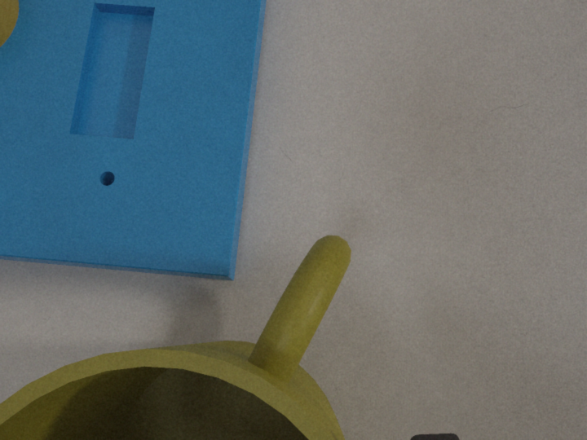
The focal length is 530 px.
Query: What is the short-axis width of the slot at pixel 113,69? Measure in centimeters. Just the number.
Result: 2.4
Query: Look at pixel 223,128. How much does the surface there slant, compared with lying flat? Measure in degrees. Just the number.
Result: 0
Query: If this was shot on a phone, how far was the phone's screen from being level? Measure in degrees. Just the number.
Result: 12
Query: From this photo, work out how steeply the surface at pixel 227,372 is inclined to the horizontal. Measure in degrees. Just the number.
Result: 0
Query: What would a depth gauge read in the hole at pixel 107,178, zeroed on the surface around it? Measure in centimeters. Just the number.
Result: 0.9
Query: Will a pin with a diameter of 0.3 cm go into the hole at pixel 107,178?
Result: yep
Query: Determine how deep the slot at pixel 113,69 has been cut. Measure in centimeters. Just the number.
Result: 0.6
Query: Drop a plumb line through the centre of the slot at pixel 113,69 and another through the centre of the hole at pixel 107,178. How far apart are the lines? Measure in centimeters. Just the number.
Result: 4.3
